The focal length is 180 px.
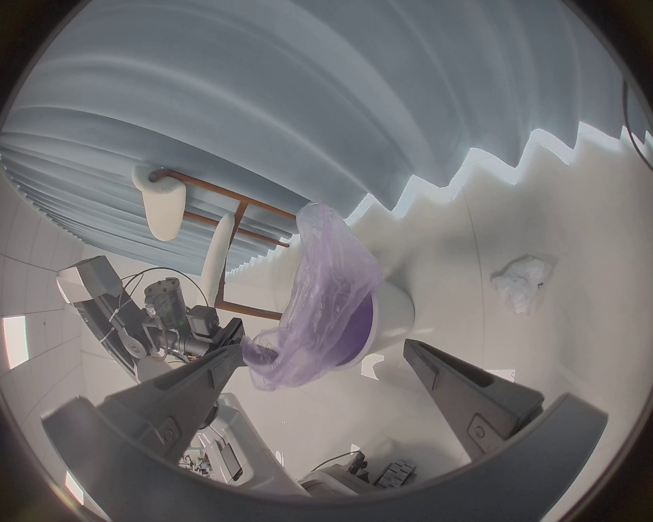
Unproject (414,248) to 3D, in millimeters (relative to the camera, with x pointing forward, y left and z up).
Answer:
(484, -257, 38)

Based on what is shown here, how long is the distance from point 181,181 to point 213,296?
1.299 feet

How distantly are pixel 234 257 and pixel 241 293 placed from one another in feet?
1.232

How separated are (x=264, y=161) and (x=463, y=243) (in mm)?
574

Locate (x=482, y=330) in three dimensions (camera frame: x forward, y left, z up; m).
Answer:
(0.300, -0.352, -0.155)

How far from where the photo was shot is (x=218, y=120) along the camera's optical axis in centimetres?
31.9

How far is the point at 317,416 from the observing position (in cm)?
57.8

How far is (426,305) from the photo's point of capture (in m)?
0.418

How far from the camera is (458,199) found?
0.401m

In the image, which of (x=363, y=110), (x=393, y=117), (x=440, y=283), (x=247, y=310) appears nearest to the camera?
(x=393, y=117)

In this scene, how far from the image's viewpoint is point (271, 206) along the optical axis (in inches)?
25.29

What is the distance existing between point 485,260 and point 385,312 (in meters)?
0.293

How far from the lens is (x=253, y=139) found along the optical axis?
0.387 m

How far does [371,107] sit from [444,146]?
18.9 cm

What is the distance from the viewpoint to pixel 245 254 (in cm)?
126.5

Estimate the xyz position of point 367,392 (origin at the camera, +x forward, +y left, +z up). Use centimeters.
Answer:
(46.7, -13.0, -40.6)

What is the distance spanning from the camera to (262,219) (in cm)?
84.2

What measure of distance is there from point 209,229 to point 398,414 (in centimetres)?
113.0

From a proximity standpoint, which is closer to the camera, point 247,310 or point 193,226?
point 247,310

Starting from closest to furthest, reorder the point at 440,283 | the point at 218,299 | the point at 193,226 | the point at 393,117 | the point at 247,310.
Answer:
the point at 393,117 → the point at 440,283 → the point at 218,299 → the point at 247,310 → the point at 193,226

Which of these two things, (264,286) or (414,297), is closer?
(414,297)

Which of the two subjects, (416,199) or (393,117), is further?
(416,199)

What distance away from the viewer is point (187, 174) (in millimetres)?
445
